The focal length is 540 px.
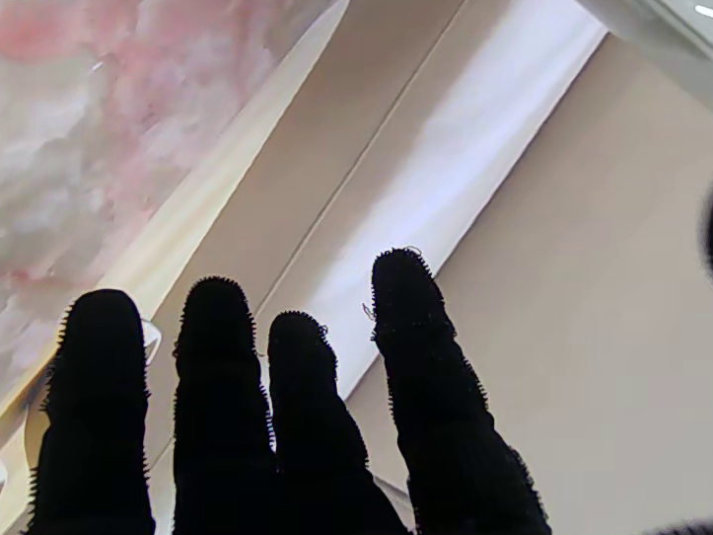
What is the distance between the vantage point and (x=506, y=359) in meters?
0.275

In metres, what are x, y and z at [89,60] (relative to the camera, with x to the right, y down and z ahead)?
(-0.122, -0.094, 0.239)

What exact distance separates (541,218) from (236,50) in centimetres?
19.7

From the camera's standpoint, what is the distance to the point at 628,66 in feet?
0.956

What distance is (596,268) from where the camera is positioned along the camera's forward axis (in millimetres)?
274

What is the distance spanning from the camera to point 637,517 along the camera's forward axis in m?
0.250

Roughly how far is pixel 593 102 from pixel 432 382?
24.7 centimetres

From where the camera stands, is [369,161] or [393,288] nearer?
[393,288]

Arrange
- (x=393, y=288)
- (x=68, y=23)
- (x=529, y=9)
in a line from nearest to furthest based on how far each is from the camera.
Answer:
(x=393, y=288)
(x=68, y=23)
(x=529, y=9)

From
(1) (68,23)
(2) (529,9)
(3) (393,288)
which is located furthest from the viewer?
(2) (529,9)

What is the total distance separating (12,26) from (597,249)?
0.913ft

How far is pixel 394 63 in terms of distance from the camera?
0.318 metres

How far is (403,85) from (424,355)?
243 millimetres

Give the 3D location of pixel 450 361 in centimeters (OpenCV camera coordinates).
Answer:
(1.8, 1.8, 10.5)

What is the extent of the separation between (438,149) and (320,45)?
0.107m

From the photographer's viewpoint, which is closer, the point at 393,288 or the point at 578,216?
the point at 393,288

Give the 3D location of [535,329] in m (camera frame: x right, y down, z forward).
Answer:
(0.090, 0.031, 0.275)

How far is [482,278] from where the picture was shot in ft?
0.942

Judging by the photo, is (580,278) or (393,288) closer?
(393,288)

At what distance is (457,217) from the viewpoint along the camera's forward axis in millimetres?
304

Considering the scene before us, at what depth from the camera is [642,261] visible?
270mm

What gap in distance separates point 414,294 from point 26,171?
0.229 metres

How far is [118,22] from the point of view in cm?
23.6
